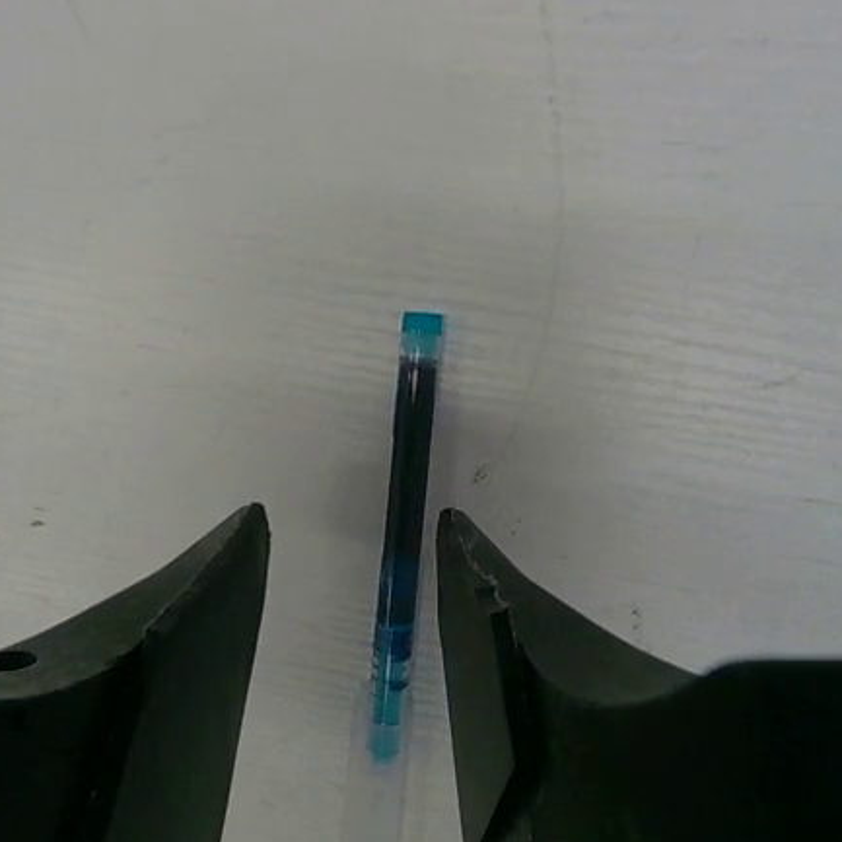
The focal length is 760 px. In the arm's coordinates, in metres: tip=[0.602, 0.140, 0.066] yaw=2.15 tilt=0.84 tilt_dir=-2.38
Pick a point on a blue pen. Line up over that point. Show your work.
Blue pen: pixel (422, 327)
Spot straight below the gripper: (386, 499)
Error right in the image ≈ 0.009 m
Error up in the image ≈ 0.041 m
Image right, in the arm's axes = (cos(yaw), sin(yaw)) = (cos(2.15), sin(2.15)) = (-0.547, 0.837)
Image up, in the arm's axes = (-sin(yaw), cos(yaw)) = (-0.837, -0.547)
Move = error right · image right + error up · image up = 0.009 · (-0.547, 0.837) + 0.041 · (-0.837, -0.547) = (-0.039, -0.015) m
Goal = tip + move = (0.602, 0.140) + (-0.039, -0.015) = (0.563, 0.125) m
Distance to move = √((-0.039)² + (-0.015)²) = 0.042 m
Lined up already (within 0.02 m)? 0.042 ≥ 0.02, so no
